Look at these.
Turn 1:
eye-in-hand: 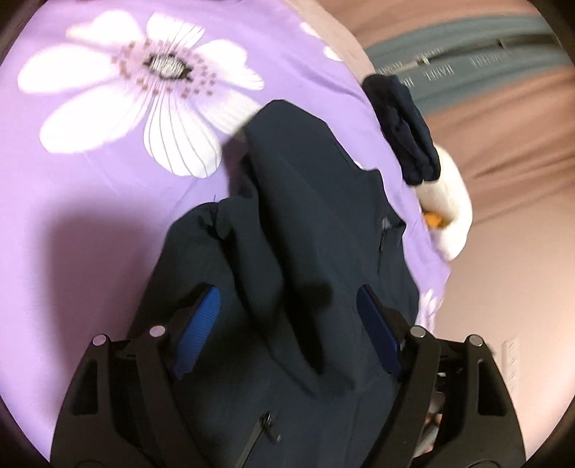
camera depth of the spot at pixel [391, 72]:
84 cm
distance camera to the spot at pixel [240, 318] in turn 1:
13 cm
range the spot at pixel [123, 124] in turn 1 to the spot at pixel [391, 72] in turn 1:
124 cm
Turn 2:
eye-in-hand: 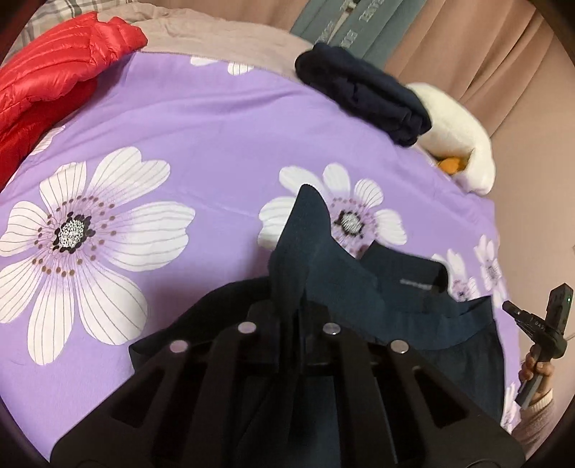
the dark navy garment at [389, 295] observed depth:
22 cm
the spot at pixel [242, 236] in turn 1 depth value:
14 cm
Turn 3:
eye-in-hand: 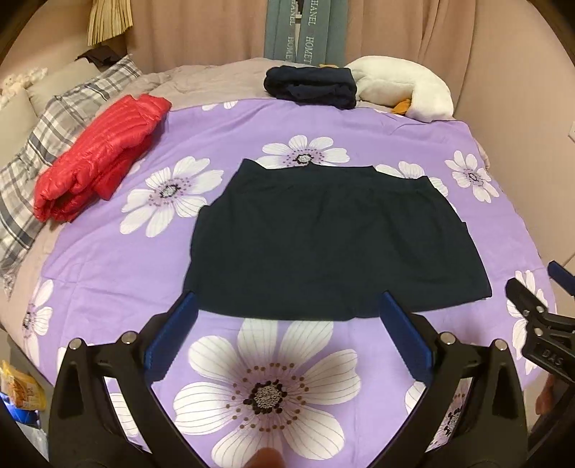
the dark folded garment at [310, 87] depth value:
59 cm
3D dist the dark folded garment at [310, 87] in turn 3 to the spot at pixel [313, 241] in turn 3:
52 cm
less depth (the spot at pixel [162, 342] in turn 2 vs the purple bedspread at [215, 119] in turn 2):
The spot at pixel [162, 342] in turn 2
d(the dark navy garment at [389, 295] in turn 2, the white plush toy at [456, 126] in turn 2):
58 cm
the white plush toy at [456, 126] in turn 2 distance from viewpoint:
45 cm
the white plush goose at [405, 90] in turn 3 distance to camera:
61 cm
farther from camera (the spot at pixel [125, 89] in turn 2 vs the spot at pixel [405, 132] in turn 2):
The spot at pixel [405, 132] in turn 2
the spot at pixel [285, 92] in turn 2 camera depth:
35 cm
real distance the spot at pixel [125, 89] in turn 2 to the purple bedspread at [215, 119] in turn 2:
22 cm
